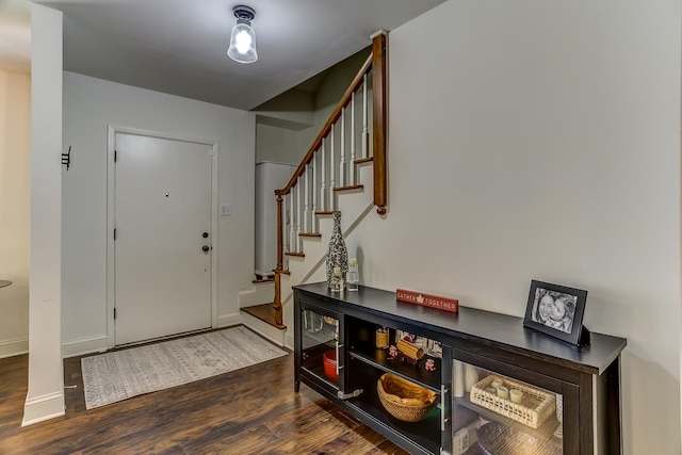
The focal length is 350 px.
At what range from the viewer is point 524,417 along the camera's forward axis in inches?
54.2

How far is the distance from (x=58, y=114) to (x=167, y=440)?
198 centimetres

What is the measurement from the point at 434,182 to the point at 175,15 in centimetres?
185

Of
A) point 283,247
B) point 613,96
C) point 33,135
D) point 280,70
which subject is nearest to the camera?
point 613,96

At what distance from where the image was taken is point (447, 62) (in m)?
2.02

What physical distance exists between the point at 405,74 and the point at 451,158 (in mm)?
670

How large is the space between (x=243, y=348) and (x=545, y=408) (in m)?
2.54

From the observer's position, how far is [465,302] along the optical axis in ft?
6.33

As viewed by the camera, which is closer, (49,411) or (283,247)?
(49,411)

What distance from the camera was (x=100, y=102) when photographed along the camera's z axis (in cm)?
317

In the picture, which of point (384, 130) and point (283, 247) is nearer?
point (384, 130)

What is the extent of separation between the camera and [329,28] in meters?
2.28

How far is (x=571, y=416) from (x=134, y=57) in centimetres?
340

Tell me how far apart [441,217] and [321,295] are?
2.86ft

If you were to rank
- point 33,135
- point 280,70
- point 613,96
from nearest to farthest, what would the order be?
point 613,96, point 33,135, point 280,70

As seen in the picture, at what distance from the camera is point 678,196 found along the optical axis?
49.9 inches

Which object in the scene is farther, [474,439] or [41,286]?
[41,286]

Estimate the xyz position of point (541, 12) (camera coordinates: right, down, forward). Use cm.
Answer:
(92, -99, 163)

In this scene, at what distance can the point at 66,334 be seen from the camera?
9.98ft

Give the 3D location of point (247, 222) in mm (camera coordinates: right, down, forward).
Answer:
(-1067, -61, 4055)

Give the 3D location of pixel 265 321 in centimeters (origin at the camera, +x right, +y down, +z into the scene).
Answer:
(-74, 92, 349)

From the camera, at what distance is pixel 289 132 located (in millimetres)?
4785

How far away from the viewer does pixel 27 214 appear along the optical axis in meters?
3.06
